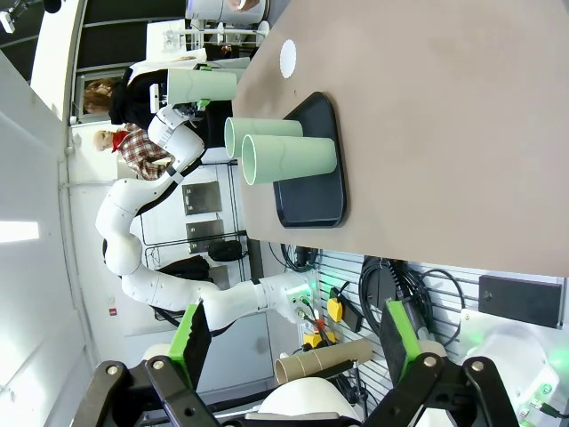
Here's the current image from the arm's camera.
closer one? the single white coaster at (288, 58) / the surface at (482, 129)
[a] the surface at (482, 129)
[b] the single white coaster at (288, 58)
-> a
Depth estimate for the surface at (181, 56), please.
[a] 321.4 cm
[b] 206.0 cm
[c] 782.3 cm
[d] 501.5 cm
-> b
Tell me the distance between the single white coaster at (288, 58) and the surface at (482, 129).
[a] 102.5 cm
[b] 53.9 cm
-> b
From the camera's point of view, is the surface at (248, 271) or the surface at (300, 67) farther away?
[a] the surface at (300, 67)
[b] the surface at (248, 271)
-> b
From where this photo was taken, how far away is the surface at (160, 261)?
[a] 414.7 cm
[b] 869.9 cm
[c] 3826.9 cm
[d] 1824.5 cm
-> a
Say the depth of the surface at (249, 289).
[a] 205.9 cm
[b] 53.5 cm
[c] 104.9 cm
-> c
